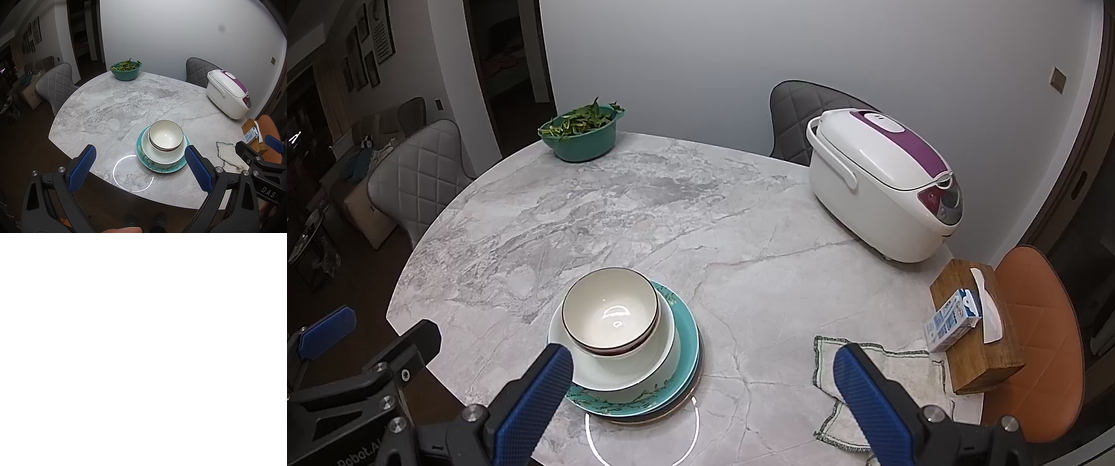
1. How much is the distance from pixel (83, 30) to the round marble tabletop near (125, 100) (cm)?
398.5 centimetres
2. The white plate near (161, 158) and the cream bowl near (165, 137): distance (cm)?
7.7 centimetres
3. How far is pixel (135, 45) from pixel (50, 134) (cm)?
125.5 centimetres
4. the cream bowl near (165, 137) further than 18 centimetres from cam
yes
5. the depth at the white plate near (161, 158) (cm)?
37.6 centimetres
